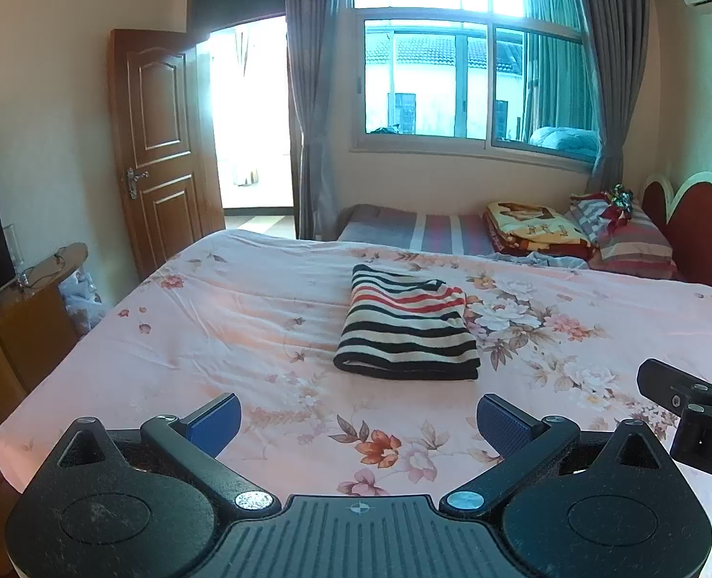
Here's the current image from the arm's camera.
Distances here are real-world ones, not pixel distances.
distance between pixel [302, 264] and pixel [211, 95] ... 2.28 meters
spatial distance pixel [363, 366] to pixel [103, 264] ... 2.01 meters
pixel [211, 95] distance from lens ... 2.33 meters
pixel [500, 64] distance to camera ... 1.94 meters
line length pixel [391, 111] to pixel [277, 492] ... 2.34 meters
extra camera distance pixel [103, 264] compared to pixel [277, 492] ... 1.44 meters
